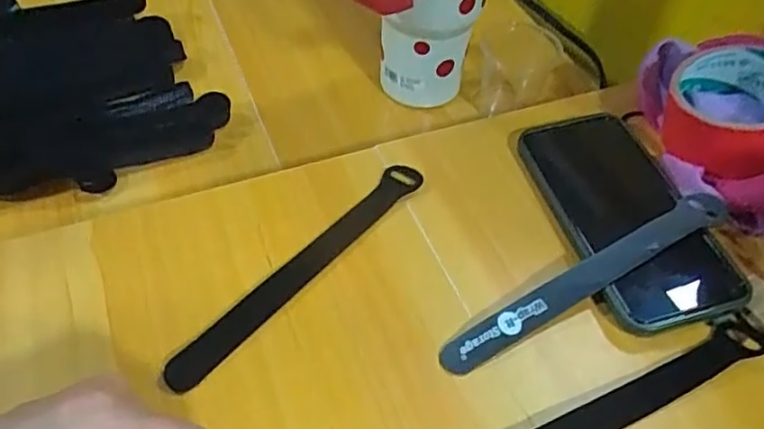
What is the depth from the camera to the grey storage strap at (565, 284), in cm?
35.2
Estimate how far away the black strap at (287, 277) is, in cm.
35.9
